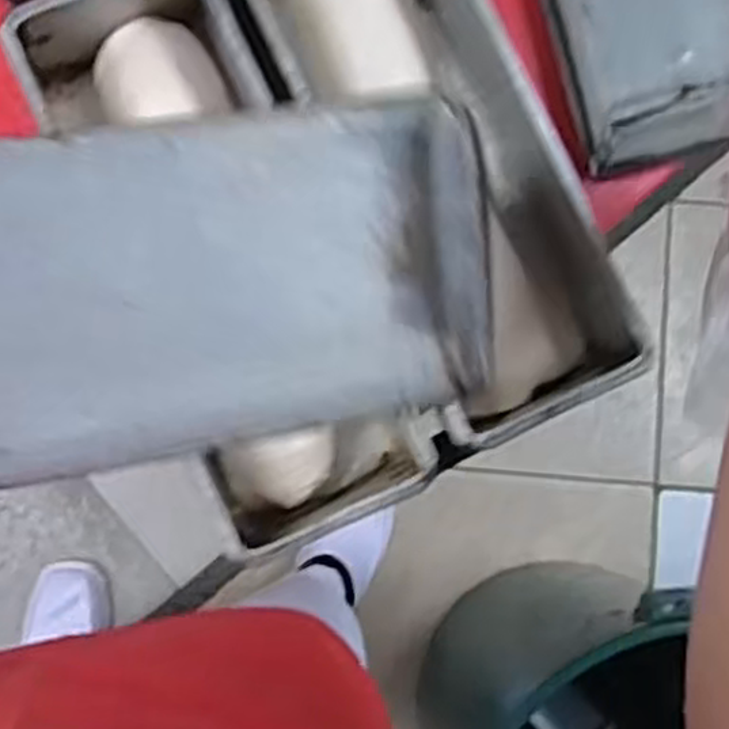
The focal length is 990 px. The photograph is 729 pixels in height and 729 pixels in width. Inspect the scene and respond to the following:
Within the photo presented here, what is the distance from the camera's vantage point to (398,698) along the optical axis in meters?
1.352

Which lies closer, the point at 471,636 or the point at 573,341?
the point at 573,341

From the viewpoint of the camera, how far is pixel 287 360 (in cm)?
40.7

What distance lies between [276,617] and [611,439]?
741mm

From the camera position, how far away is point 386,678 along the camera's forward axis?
134.6 centimetres

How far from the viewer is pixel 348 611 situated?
1267 millimetres

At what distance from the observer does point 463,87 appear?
687 millimetres

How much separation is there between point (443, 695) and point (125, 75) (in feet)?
3.017

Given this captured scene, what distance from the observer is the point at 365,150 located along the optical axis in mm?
409

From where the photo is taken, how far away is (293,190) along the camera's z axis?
15.74 inches

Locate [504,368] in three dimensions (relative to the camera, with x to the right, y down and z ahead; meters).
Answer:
(0.087, 0.002, 0.626)

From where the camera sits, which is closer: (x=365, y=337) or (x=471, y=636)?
(x=365, y=337)

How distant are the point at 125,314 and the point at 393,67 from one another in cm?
33.8

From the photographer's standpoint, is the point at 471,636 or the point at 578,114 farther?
the point at 471,636

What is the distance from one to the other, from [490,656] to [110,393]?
2.988ft

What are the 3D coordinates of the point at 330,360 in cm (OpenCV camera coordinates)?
(-1.5, -0.2, 41.4)

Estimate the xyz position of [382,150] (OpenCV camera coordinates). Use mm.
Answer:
(7, -90, 412)

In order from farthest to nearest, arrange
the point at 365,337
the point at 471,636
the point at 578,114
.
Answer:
the point at 471,636, the point at 578,114, the point at 365,337

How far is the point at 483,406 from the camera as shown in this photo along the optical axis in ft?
2.063

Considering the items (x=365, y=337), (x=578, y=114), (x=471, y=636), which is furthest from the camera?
(x=471, y=636)

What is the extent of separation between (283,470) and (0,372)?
26.4cm

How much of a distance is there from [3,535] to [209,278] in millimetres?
1059

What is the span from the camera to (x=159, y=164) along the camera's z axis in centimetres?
38.1
